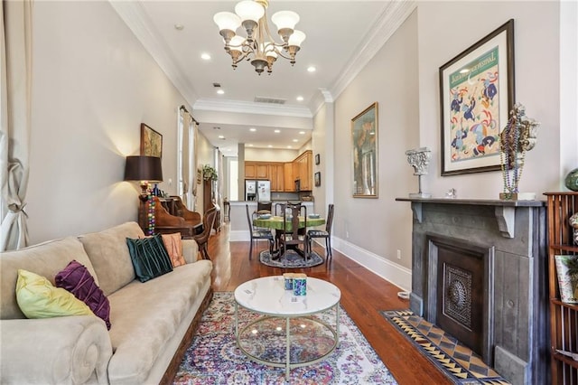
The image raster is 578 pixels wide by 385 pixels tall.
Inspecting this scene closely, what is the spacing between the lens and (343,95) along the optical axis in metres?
5.29

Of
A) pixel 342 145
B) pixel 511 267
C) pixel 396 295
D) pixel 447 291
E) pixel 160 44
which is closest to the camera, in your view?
pixel 511 267

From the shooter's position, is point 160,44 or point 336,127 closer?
point 160,44

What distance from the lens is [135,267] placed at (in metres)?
2.32

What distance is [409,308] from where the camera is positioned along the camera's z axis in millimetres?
2727

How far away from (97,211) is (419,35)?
370 cm

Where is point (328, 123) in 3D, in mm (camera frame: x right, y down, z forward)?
(857, -1507, 5934)

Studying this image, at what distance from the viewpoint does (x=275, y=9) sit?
3301 mm

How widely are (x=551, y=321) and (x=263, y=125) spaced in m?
6.20

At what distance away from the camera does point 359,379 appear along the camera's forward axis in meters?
1.72

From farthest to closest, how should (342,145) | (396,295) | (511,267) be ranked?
(342,145), (396,295), (511,267)

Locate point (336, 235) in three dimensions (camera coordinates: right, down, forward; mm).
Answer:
(1004, 908, 5762)

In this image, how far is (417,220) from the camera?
2.67 m

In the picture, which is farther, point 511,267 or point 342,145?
point 342,145

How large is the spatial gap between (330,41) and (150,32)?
97.8 inches

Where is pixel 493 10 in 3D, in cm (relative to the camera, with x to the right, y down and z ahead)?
(148, -131, 196)

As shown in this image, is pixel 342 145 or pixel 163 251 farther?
pixel 342 145

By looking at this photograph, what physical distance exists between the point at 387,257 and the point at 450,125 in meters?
1.93

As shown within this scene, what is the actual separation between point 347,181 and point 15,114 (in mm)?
4515

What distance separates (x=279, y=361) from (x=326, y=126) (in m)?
4.92

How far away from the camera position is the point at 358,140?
460cm

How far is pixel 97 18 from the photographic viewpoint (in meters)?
2.67

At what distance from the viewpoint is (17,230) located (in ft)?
5.49
